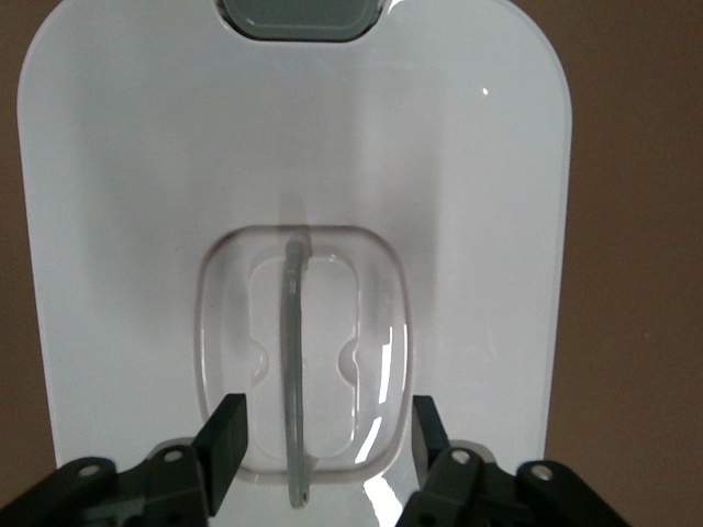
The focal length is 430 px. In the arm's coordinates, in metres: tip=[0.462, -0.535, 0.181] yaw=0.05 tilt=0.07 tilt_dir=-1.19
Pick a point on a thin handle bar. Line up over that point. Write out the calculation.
Thin handle bar: pixel (291, 374)
Going straight down, the gripper lands at: (330, 392)
Offset right in the picture: about -0.018 m
Offset up in the picture: about 0.010 m
Picture right, in the arm's axes = (cos(yaw), sin(yaw)) = (cos(0.05), sin(0.05)) = (0.999, 0.050)
Picture up, in the arm's axes = (-sin(yaw), cos(yaw)) = (-0.050, 0.999)
Move = offset right * picture right + offset up * picture up = -0.018 * (0.999, 0.050) + 0.010 * (-0.050, 0.999) = (-0.018, 0.009) m
New position = tip + move = (0.462, -0.535) + (-0.018, 0.009) = (0.444, -0.526) m
Length of the move = sqrt((-0.018)^2 + 0.009^2) = 0.02012 m
Already lined up (within 0.02 m)? 0.02012 >= 0.02, so no
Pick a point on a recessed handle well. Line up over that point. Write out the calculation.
Recessed handle well: pixel (379, 331)
Going straight down, the gripper lands at: (330, 392)
Offset right in the picture: about 0.022 m
Offset up in the picture: about 0.029 m
Picture right, in the arm's axes = (cos(yaw), sin(yaw)) = (cos(0.05), sin(0.05)) = (0.999, 0.050)
Picture up, in the arm's axes = (-sin(yaw), cos(yaw)) = (-0.050, 0.999)
Move = offset right * picture right + offset up * picture up = 0.022 * (0.999, 0.050) + 0.029 * (-0.050, 0.999) = (0.021, 0.030) m
New position = tip + move = (0.462, -0.535) + (0.021, 0.030) = (0.483, -0.505) m
Length of the move = sqrt(0.021^2 + 0.030^2) = 0.037 m
Already lined up (within 0.02 m)? 0.037 >= 0.02, so no
